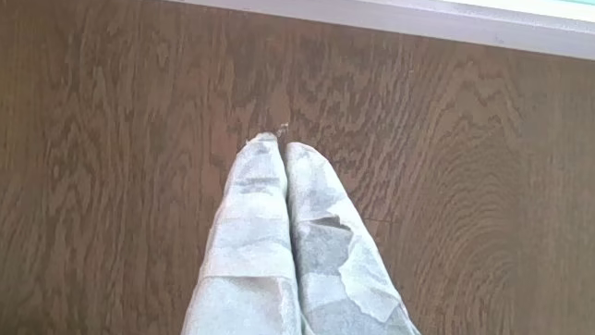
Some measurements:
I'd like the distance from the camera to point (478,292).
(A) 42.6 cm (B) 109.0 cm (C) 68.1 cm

(C)

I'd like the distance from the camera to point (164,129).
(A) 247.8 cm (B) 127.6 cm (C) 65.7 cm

(C)

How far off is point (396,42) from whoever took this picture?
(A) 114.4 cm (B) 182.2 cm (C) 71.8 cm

(C)

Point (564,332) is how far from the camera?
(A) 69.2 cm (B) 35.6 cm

(A)

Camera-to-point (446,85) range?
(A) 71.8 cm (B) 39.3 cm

(A)

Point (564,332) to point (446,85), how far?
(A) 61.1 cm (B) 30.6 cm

(B)

